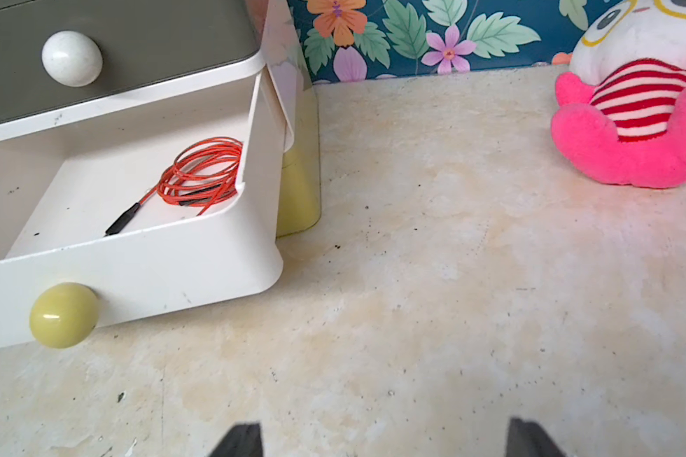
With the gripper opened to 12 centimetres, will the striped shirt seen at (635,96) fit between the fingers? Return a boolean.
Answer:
True
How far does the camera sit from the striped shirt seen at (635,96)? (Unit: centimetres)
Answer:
It's about 33.2 centimetres away.
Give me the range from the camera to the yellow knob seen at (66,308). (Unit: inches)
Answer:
8.7 inches, roughly.
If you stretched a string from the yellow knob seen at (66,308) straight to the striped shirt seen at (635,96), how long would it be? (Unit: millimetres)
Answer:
Around 366 millimetres, point to point.
